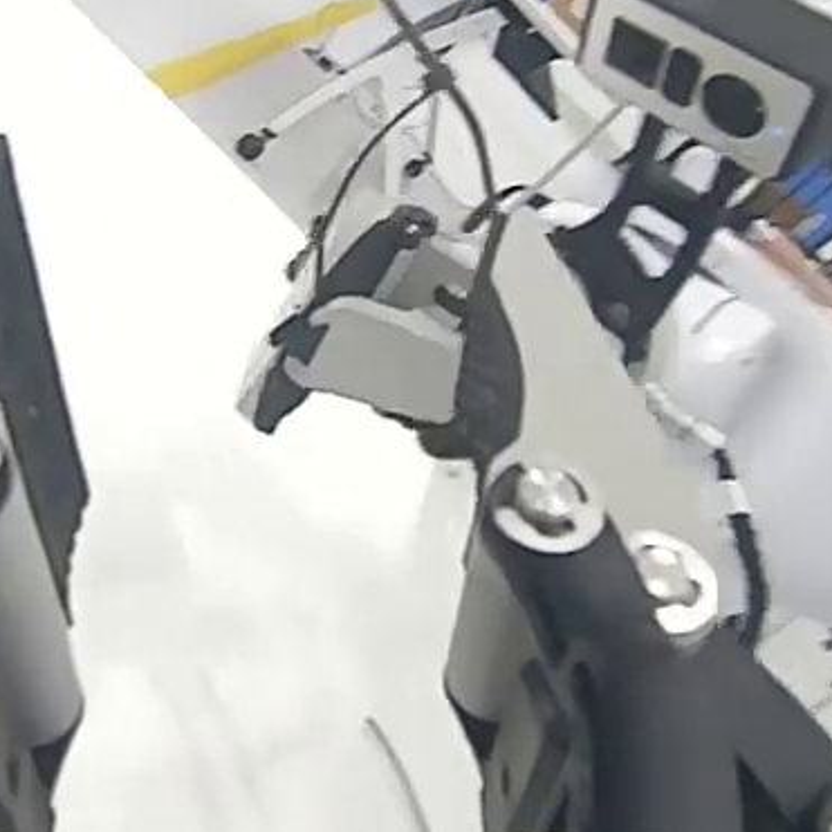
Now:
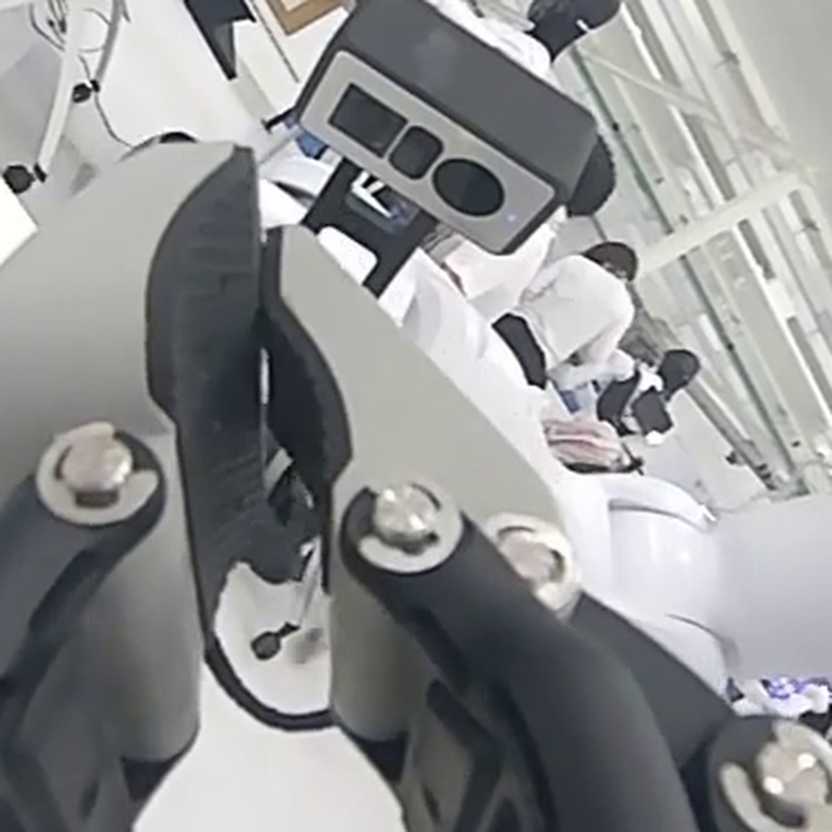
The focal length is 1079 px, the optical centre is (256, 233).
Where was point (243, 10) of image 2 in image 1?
[552, 50]
